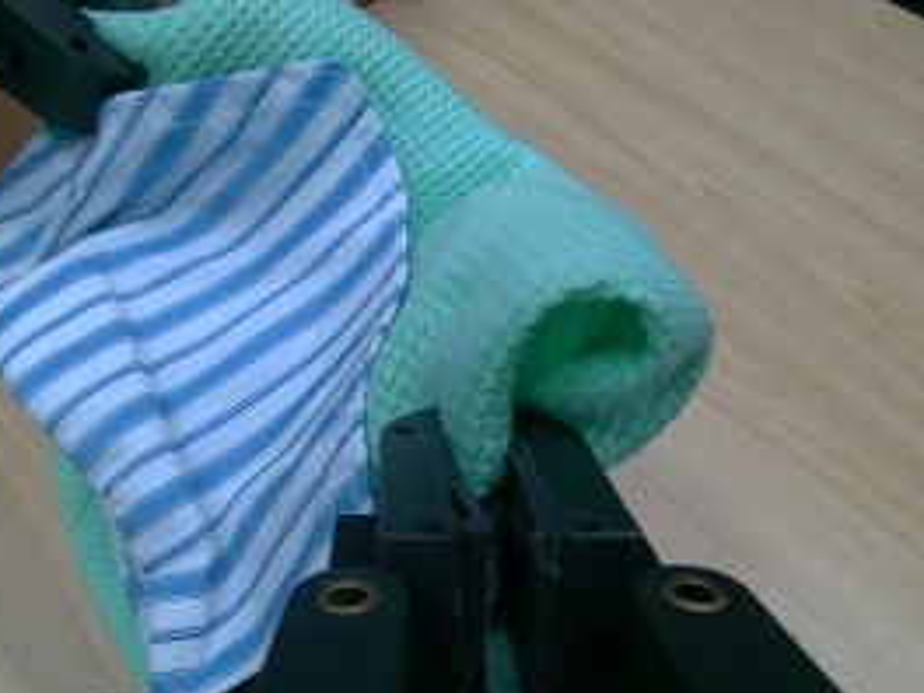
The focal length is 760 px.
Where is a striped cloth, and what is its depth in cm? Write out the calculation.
Location: (166, 278)
Edge pixels: (66, 454), (405, 244)
Apparent size = sqrt((405 - 66)**2 + (454 - 244)**2) = 399 px
Physical size ~ 6.6 cm
Depth = focal length * physical size / apparent size = 760 * 6.6 / 399 = 12.6 cm
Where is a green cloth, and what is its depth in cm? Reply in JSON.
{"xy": [551, 323], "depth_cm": 10.0}
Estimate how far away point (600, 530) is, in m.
0.080
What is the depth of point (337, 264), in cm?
13.9
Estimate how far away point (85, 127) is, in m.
0.132
